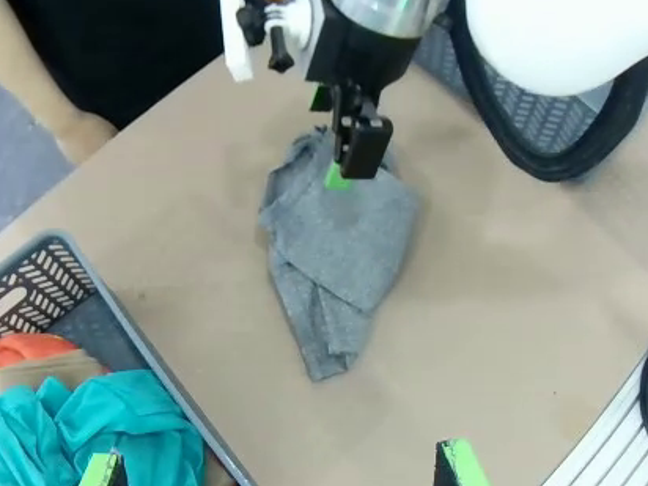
### What's the depth to the point at (296, 165)?
[A] 0.57 metres [B] 0.27 metres
A

### Give the 3D distance separating the point at (85, 175) and the point at (227, 276).
[A] 0.47 metres [B] 0.10 metres [C] 0.22 metres
C

### Measure the point at (99, 77) to the point at (129, 63), straight line.
[A] 0.02 metres [B] 0.04 metres
B

### How far is the point at (129, 63) from me, looking through this camera?
[A] 0.68 metres [B] 1.12 metres
A

### Now find how far the point at (118, 280) is from the point at (296, 165).
[A] 0.13 metres [B] 0.22 metres
B

### Where along the depth axis is the point at (99, 77), counting from the camera?
[A] 0.21 metres [B] 0.67 metres [C] 0.38 metres
B

### Which of the point at (85, 175) and the point at (544, 353) is at the front, depth-wise?
[A] the point at (85, 175) [B] the point at (544, 353)
B

